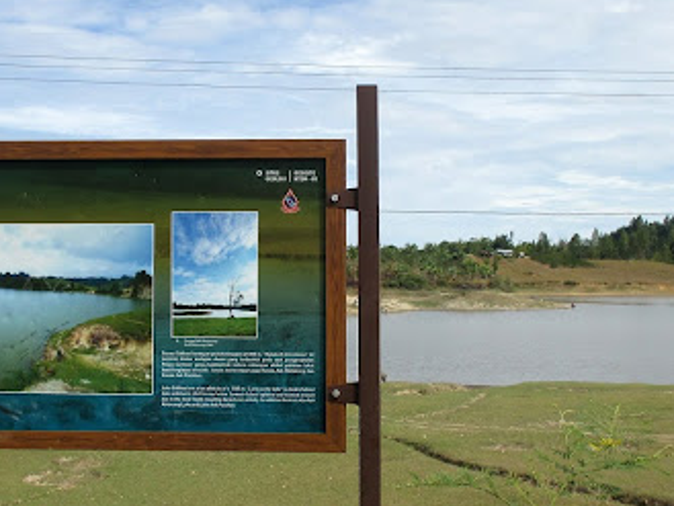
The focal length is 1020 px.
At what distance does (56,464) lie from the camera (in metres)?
14.7

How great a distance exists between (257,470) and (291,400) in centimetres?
988

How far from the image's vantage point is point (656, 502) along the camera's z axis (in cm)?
1145

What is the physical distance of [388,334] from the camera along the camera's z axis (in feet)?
169

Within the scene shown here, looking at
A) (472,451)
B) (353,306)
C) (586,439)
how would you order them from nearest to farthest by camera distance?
(586,439), (472,451), (353,306)

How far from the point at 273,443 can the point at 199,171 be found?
1.23 meters

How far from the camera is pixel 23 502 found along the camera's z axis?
40.2 feet

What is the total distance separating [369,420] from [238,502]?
26.4 ft

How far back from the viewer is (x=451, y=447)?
15.8m

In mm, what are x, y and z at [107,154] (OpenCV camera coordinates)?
(-1011, -431, 4538)

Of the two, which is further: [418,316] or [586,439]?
[418,316]

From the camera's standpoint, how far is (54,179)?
4.61 m

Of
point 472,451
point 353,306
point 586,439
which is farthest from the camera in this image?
point 353,306

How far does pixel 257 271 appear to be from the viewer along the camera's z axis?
14.5 ft

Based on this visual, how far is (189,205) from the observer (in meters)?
4.50

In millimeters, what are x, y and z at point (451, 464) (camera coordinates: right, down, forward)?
(1682, 3095, 14807)

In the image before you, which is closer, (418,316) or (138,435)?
(138,435)

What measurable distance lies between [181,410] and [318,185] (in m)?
1.15

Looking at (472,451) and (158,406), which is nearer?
(158,406)

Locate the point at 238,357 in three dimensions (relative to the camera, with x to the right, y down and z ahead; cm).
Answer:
(-42, 45, 441)

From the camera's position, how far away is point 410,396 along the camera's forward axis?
958 inches

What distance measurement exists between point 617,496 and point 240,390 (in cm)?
855

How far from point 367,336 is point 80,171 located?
1.50 m
